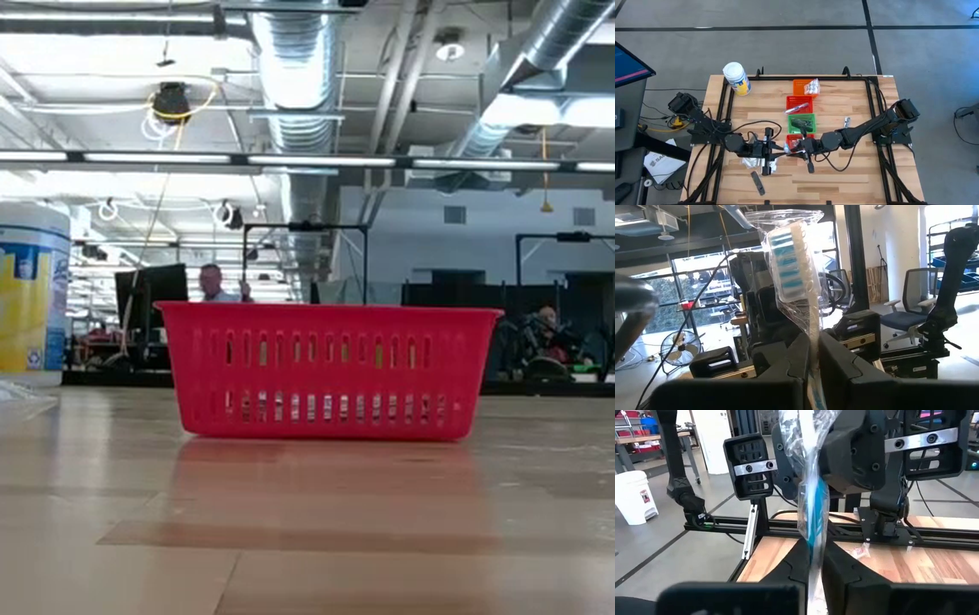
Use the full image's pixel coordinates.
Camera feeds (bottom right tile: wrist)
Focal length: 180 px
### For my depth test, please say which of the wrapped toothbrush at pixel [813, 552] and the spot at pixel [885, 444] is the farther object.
spot at pixel [885, 444]

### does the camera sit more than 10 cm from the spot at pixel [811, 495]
no

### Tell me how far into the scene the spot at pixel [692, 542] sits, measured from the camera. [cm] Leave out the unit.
196.4

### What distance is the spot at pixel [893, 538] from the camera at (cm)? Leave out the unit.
49.4

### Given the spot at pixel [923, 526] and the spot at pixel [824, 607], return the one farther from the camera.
spot at pixel [923, 526]

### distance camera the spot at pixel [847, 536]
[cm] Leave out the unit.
52.0

